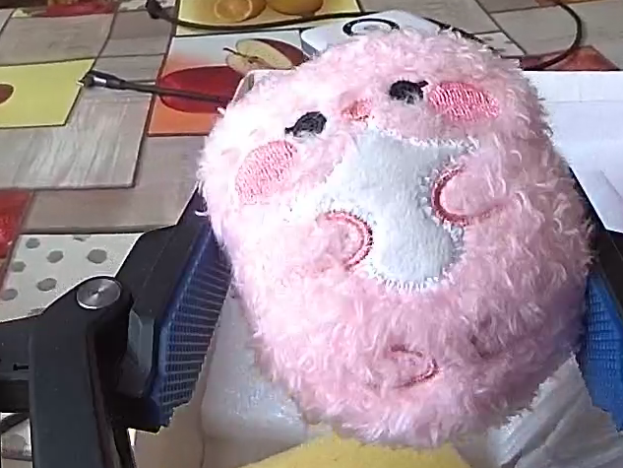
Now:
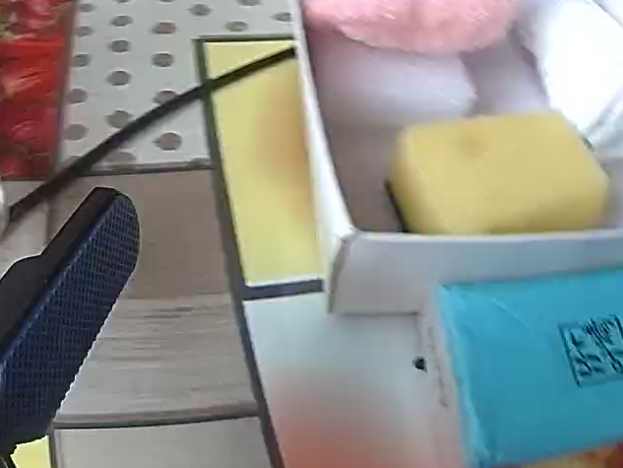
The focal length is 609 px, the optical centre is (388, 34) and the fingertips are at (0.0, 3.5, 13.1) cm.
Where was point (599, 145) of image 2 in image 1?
[528, 467]
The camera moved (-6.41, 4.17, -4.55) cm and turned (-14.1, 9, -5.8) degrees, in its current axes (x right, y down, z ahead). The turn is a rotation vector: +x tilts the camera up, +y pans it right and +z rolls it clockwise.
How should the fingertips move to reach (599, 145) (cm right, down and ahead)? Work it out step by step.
Match in image 1: (528, 467)
Lens distortion: noticeable, but triangulation still works here
Without the rotation = (528, 467) rotated by (14.1, -9, 5.8) degrees = (388, 272)
Disparity in x = 388 - 599 = -211 px
Pixels from centre = 388 - 388 = 0 px
Depth = (focal length * move right - pixels from centre * move ahead) / disparity = (609 * (-6.41) - 0 * (-4.55)) / (-211) = (-3903.69 - 0) / (-211) = -3903.69 / (-211) = 18.5 cm
Right of the camera ≈ 6.8 cm
Down from the camera ≈ 3.6 cm
From the fingertips = (right, down, depth) - fingertips = (6.8, 3.6, 18.5) - (0.0, 3.5, 13.1) = (6.8, 0.1, 5.4) cm
Between the fingers? no
